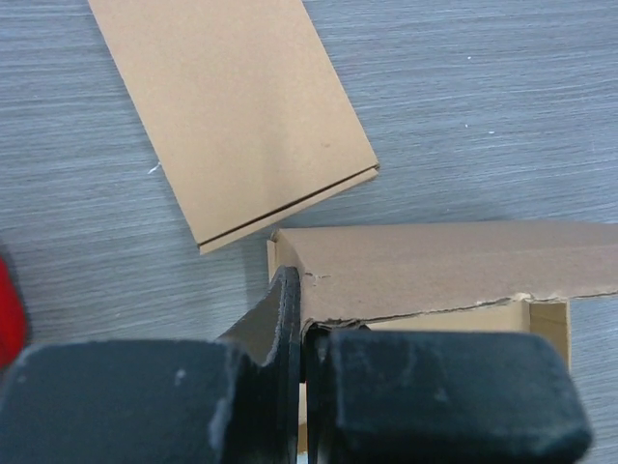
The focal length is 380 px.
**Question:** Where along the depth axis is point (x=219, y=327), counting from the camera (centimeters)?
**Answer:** 26.5 cm.

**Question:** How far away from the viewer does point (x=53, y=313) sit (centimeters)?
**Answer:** 25.3 cm.

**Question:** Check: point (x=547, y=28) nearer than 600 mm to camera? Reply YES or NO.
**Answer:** YES.

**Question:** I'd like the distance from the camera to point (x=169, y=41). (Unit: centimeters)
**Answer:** 24.6 cm.

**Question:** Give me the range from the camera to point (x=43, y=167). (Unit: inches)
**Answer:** 10.2 in.

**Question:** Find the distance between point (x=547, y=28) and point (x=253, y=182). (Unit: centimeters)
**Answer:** 28.7 cm.

